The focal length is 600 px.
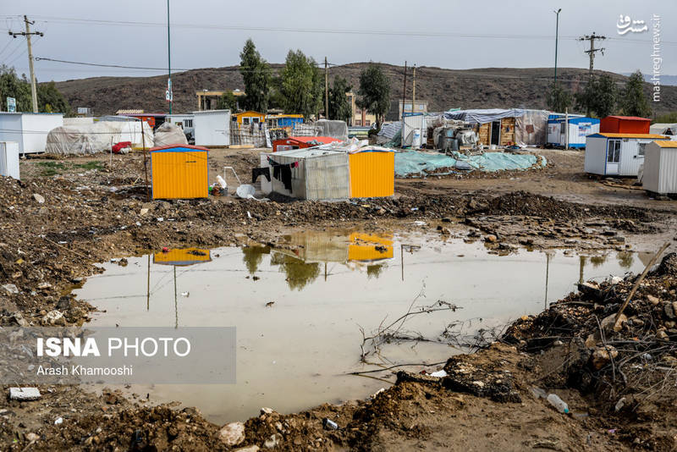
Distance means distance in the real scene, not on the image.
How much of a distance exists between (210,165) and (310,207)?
12.2 meters

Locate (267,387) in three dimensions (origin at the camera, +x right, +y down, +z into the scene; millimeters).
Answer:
(-862, 1966, 7262)

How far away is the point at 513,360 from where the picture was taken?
7520 mm

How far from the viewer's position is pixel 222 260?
13281mm

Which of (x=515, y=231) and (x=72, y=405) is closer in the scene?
(x=72, y=405)

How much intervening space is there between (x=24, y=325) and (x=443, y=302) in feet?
21.3

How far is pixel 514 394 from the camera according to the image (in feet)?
20.8

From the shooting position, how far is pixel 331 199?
63.7 feet

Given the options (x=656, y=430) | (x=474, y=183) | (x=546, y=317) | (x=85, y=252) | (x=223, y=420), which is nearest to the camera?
(x=656, y=430)

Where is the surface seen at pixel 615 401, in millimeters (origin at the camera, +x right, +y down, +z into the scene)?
(2900, 1837, 6230)

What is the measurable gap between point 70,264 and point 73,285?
908 millimetres

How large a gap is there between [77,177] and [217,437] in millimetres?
22077

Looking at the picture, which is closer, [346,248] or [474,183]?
[346,248]

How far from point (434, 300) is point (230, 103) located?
57.3m

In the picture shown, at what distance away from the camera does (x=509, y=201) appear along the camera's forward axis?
19.1 m

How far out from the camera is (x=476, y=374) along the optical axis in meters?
6.79

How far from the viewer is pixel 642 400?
598 cm

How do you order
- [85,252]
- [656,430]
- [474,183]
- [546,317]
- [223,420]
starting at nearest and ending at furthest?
[656,430]
[223,420]
[546,317]
[85,252]
[474,183]

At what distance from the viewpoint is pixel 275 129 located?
41.6 m

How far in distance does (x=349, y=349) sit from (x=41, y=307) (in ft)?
15.4

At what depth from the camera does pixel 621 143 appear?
2567 centimetres

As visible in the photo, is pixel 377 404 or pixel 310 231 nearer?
pixel 377 404

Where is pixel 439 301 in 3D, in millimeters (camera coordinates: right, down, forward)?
(1764, 1321, 10391)
